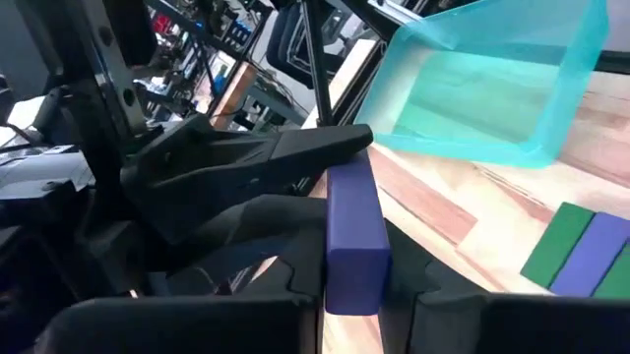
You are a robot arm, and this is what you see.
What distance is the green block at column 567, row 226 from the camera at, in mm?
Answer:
267 mm.
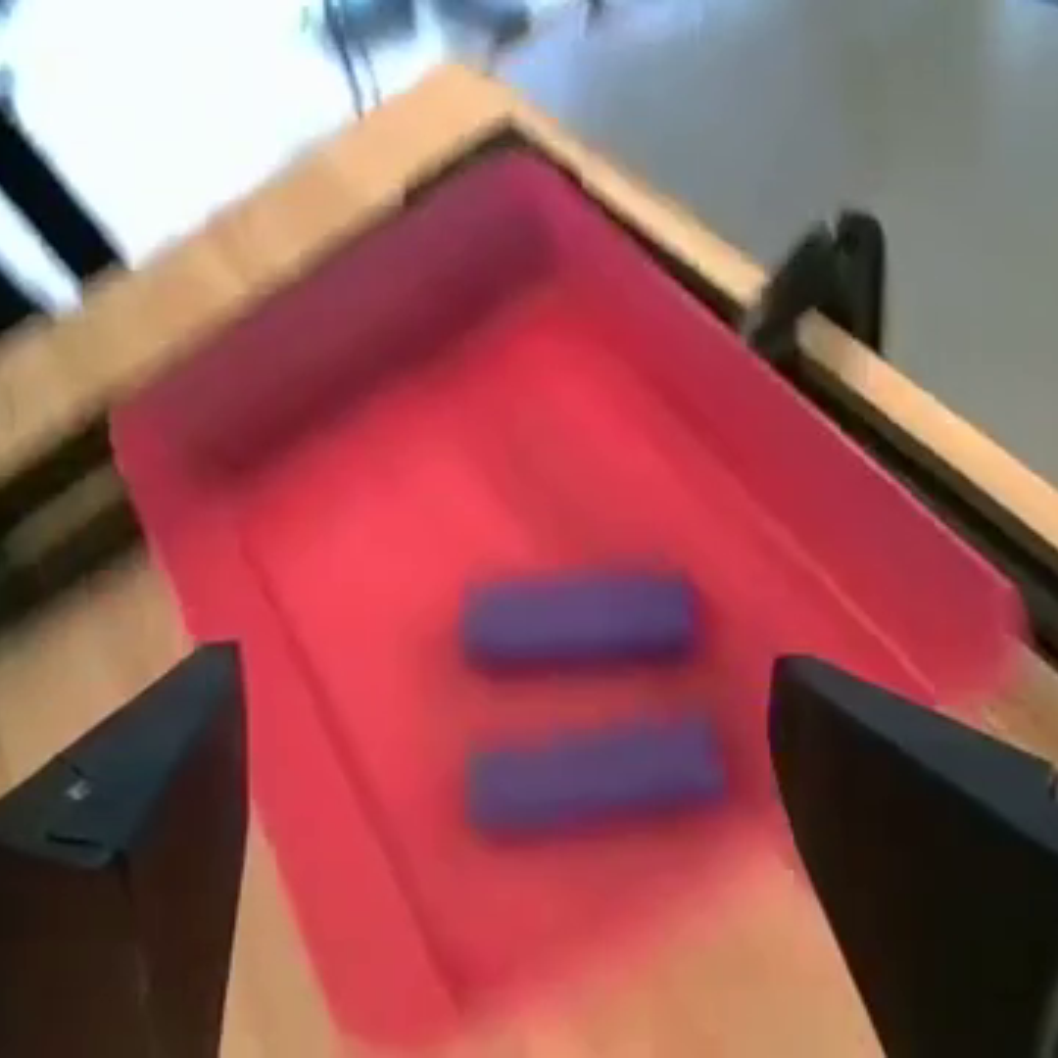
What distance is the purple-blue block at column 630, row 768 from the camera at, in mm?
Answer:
276 mm.
